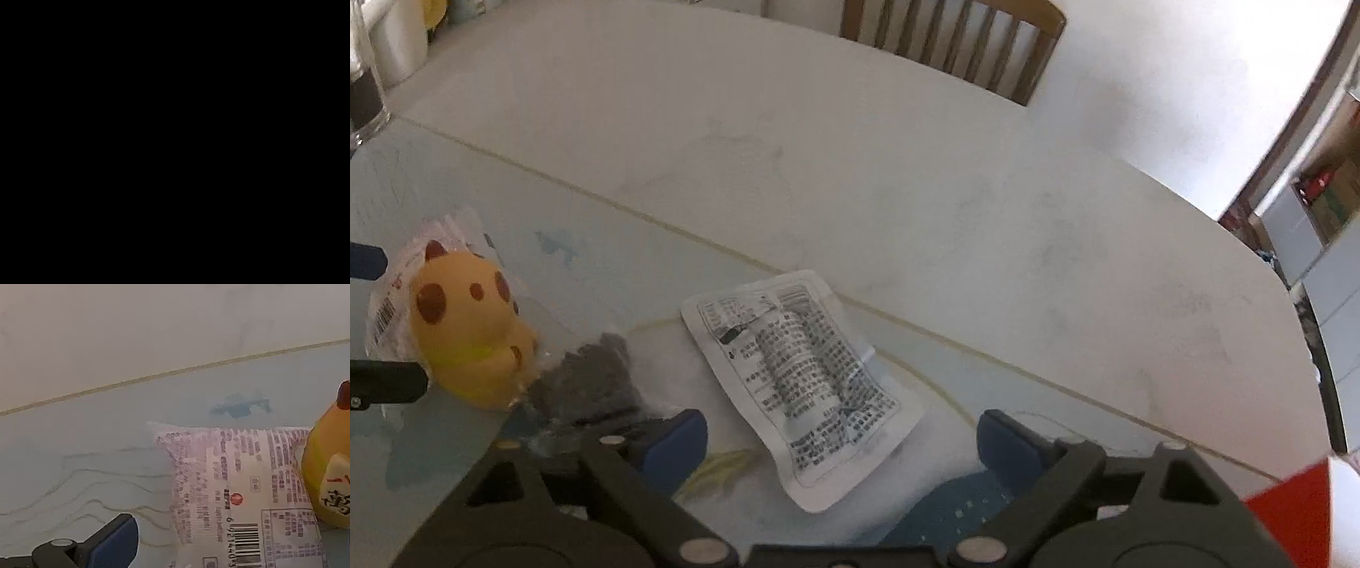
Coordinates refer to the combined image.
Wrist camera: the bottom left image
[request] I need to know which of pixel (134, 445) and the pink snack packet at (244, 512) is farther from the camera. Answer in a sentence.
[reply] Comparing how far pixel (134, 445) and the pink snack packet at (244, 512) are from the camera, the farther is pixel (134, 445).
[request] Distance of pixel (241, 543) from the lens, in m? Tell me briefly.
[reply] The depth of pixel (241, 543) is 0.145m.
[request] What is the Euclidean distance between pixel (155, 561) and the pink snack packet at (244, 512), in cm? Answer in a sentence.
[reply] Measured point to point, pixel (155, 561) and the pink snack packet at (244, 512) are 5.6cm apart.
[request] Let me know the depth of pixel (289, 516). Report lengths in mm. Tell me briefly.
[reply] In this image, the depth of pixel (289, 516) is roughly 150mm.
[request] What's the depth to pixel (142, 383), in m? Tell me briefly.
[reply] The estimated depth of pixel (142, 383) from the camera is 0.257m.
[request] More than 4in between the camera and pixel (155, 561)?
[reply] yep
